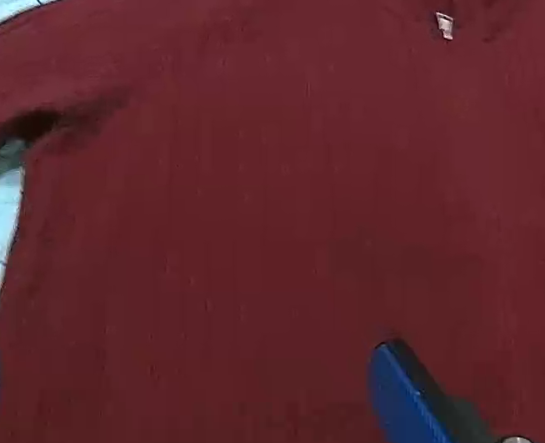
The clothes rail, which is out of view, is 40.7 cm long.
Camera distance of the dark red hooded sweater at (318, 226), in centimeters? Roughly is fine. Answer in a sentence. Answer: The camera depth at the dark red hooded sweater at (318, 226) is 20cm.
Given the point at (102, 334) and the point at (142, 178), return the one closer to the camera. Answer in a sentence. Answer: Of the two, the point at (102, 334) and the point at (142, 178), the one nearest the camera is the point at (102, 334).
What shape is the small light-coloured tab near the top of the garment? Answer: Roughly rectangular
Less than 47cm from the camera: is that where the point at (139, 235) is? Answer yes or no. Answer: yes
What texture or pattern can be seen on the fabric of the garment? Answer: Faint vertical lines
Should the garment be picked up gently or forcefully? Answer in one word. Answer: Gently
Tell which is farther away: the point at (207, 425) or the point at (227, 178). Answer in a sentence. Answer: Looking at the point at (207, 425) and the point at (227, 178), the one further back is the point at (227, 178).
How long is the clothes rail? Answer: 40.7 cm
